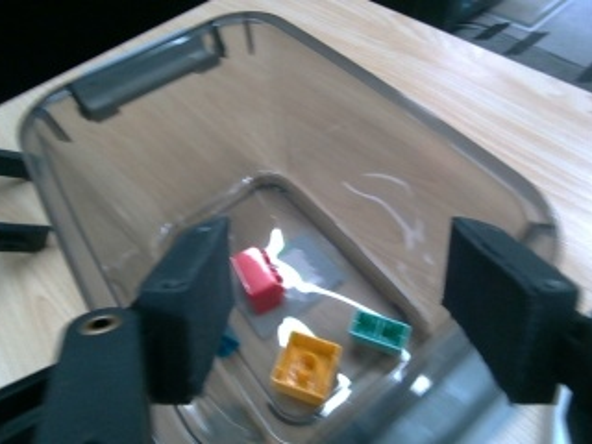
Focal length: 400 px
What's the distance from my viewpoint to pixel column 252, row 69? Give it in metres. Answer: Around 0.279 metres.
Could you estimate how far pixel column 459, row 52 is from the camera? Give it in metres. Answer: That's 0.421 metres.
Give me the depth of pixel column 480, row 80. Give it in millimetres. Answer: About 392 millimetres from the camera.
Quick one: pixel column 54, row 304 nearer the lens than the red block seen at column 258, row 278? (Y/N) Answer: N
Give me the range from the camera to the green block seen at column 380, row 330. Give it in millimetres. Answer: The depth is 239 millimetres.
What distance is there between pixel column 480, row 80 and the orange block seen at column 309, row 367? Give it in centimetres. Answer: My estimate is 32.6 centimetres.
